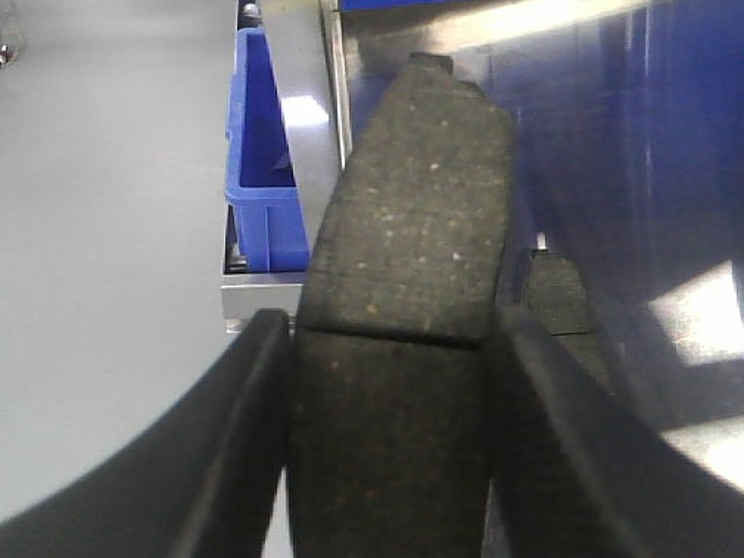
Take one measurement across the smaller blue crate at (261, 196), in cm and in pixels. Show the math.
Actual span ~ 29.7 cm
Opposite edges: (235, 65), (277, 271)
Span in the image = sqrt((277 - 235)**2 + (271 - 65)**2) = 210 px
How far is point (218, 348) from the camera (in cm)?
127.7
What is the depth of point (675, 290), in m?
0.384
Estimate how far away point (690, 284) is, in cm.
38.7
